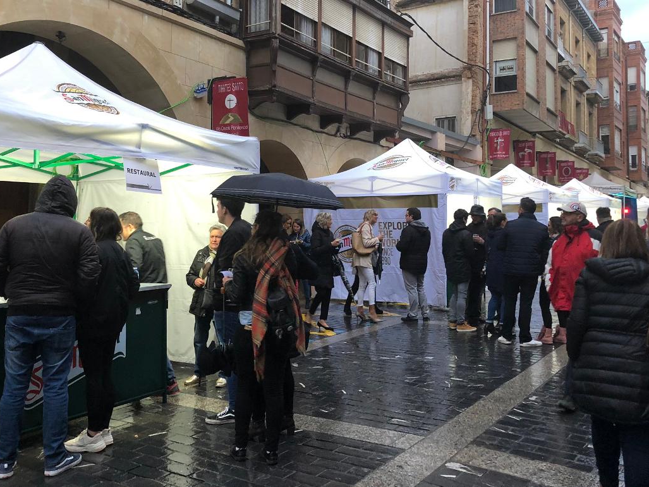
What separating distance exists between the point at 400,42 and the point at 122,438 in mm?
15864

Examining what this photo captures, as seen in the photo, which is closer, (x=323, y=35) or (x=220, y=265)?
(x=220, y=265)

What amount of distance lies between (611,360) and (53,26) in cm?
976

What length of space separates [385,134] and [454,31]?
372 inches

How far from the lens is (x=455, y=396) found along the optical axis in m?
5.82

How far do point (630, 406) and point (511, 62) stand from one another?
25339 millimetres

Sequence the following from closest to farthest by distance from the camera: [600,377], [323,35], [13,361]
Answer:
1. [600,377]
2. [13,361]
3. [323,35]

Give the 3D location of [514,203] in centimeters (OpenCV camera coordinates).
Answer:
(530, -112, 1660)

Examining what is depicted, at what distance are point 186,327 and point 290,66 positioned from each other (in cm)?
802

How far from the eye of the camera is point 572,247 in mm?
6231

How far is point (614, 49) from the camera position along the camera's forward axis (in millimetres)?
43154

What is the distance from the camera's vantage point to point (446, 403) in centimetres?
558

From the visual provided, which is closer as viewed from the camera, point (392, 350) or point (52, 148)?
point (52, 148)

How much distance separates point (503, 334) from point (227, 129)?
6.41 metres

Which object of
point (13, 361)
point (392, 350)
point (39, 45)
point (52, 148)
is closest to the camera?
point (13, 361)

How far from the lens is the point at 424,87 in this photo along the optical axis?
25.3 metres

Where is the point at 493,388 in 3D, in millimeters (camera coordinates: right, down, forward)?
(1739, 1482, 6100)

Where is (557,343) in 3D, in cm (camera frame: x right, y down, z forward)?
(328, 141, 837)

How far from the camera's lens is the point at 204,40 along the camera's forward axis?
12034mm

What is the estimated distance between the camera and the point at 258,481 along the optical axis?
12.7ft

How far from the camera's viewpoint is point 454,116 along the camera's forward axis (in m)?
24.5

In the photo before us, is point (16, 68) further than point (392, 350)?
No

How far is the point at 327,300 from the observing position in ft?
31.6
